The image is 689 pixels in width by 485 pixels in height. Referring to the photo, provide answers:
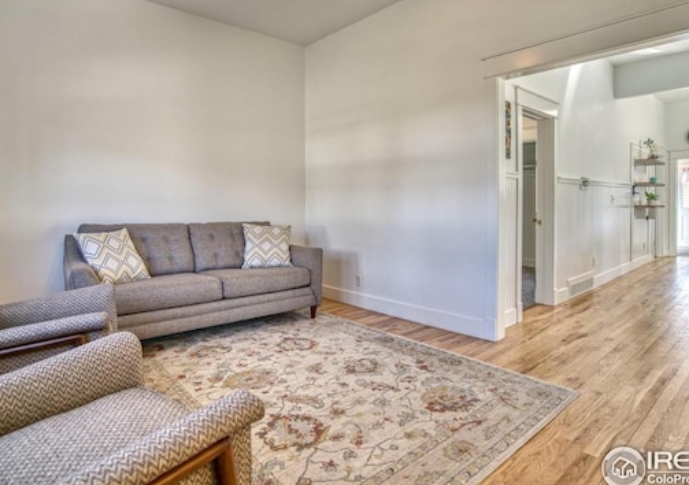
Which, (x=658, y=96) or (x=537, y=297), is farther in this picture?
(x=658, y=96)

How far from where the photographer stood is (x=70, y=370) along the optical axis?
1256 millimetres

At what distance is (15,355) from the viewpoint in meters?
1.56

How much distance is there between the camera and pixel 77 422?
1.14 metres

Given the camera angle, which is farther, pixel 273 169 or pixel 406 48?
pixel 273 169

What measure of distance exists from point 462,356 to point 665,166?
7556mm

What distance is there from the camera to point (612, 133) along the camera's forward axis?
569 centimetres

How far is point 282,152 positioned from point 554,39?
2920 millimetres

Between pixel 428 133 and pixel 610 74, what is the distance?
3.81 metres

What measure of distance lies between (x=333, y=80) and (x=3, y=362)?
3860mm

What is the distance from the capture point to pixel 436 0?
3.33 metres

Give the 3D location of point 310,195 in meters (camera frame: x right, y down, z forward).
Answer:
(-0.43, -0.59, 4.78)

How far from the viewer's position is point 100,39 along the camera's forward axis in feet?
10.8

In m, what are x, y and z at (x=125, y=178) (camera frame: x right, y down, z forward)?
(-2.01, -0.59, 3.50)

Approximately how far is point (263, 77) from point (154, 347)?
3.07 metres

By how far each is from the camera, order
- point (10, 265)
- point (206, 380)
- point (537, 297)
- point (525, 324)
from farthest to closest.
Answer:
1. point (537, 297)
2. point (525, 324)
3. point (10, 265)
4. point (206, 380)

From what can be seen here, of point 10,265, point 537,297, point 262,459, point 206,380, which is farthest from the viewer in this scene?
point 537,297

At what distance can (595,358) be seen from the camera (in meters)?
2.81

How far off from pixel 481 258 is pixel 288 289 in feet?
5.47

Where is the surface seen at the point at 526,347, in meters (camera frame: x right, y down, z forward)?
(1.36, 0.78, 3.03)

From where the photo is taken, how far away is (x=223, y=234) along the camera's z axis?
12.4ft

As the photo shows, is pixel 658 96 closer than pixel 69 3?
No

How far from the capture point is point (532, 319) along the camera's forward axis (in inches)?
147
